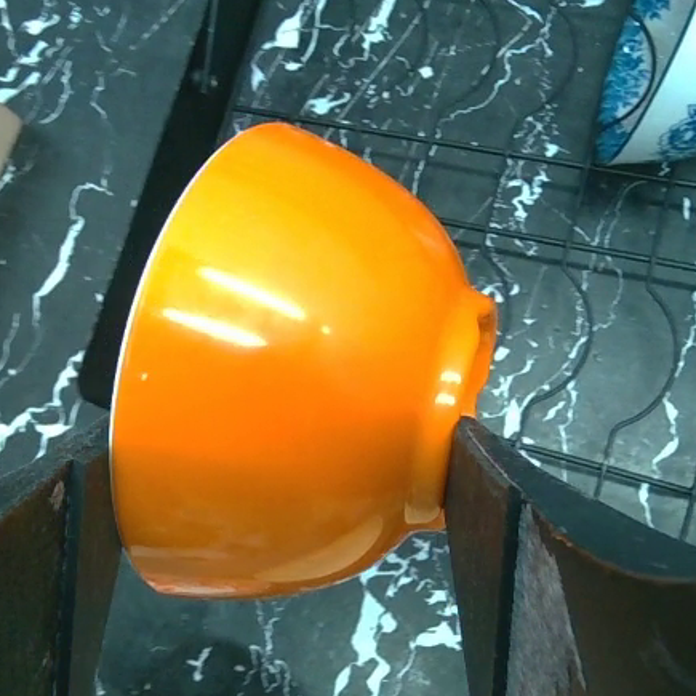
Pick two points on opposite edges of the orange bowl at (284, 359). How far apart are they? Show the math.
Actual size: about 9.6 cm
Edges: (231, 597), (365, 161)
Apparent size = sqrt((365 - 231)^2 + (597 - 161)^2) = 456 px
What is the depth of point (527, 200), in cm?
33.3
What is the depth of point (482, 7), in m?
0.355
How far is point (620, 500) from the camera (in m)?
0.301
